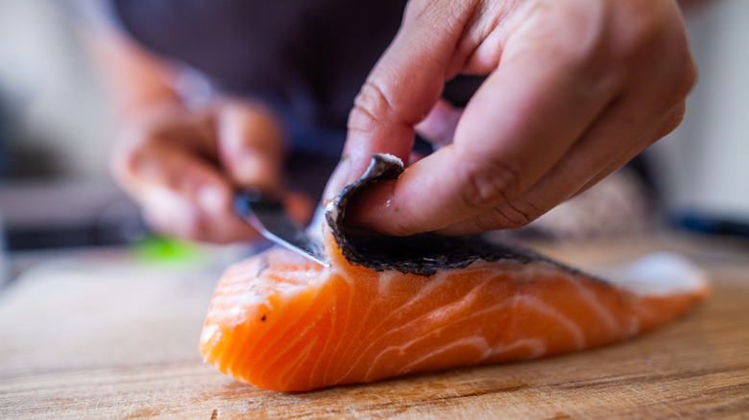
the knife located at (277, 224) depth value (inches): 9.3
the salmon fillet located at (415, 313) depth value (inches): 7.0
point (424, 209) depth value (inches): 5.9
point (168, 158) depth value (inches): 13.3
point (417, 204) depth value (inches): 5.9
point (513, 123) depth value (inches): 5.1
